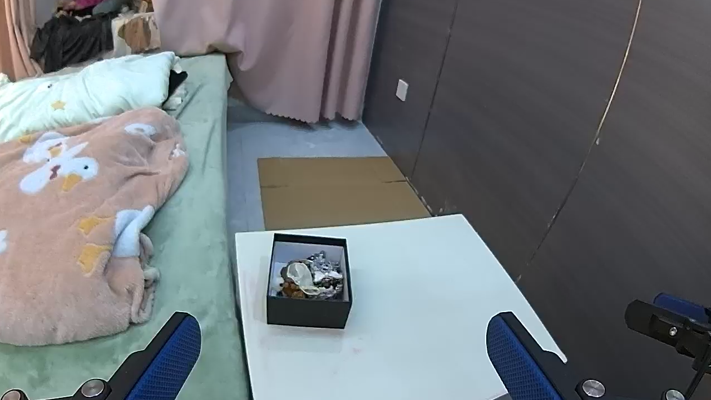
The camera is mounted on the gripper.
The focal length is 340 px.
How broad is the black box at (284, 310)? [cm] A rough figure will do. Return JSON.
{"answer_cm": 11}
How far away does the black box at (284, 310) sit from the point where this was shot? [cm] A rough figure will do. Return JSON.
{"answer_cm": 40}
